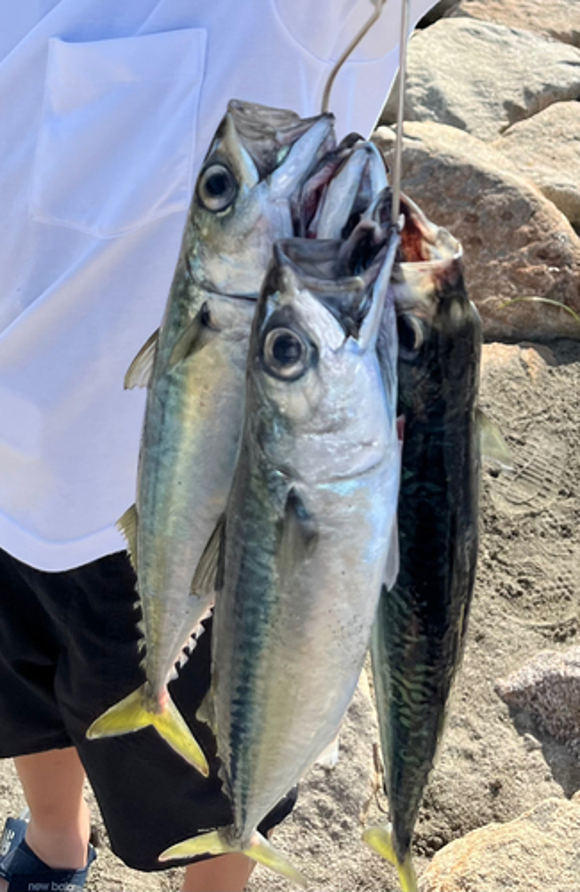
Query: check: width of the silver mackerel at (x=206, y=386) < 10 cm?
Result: yes
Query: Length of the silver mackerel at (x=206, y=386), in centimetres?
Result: 29.0 cm
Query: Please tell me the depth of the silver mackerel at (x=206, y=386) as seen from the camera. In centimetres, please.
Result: 68.8 cm
